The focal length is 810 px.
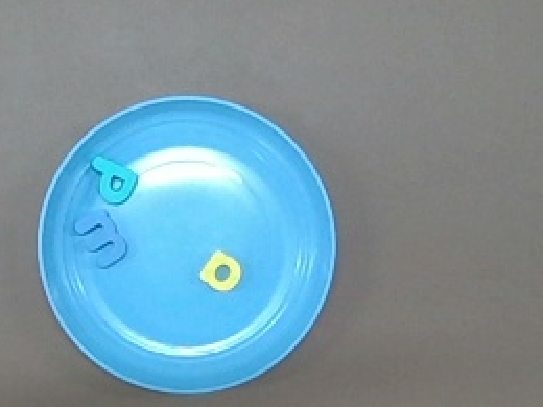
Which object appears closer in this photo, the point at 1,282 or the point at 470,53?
the point at 1,282

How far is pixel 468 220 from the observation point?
1.933 feet

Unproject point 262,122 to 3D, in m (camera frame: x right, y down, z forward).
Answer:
(-0.008, -0.051, 0.538)

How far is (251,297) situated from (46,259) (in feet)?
0.464

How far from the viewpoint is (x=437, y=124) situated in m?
0.586

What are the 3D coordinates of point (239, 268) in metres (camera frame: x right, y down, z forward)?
(-0.023, 0.045, 0.556)

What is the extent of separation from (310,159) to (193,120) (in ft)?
0.281

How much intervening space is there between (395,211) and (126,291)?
19.5 centimetres

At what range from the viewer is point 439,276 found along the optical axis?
0.586 m

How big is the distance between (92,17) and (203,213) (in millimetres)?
149

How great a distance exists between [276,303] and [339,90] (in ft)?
0.494

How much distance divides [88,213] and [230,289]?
4.29 inches

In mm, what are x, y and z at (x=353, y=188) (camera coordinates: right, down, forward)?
(55, -9, 577)

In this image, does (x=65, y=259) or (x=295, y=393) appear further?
(x=295, y=393)

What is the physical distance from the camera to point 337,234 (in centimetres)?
57.5

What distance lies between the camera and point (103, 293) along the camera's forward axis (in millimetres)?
542

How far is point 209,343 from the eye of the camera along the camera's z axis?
1.815ft

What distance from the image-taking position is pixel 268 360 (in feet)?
1.794

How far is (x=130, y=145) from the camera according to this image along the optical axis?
21.41 inches

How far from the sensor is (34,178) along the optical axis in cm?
54.4
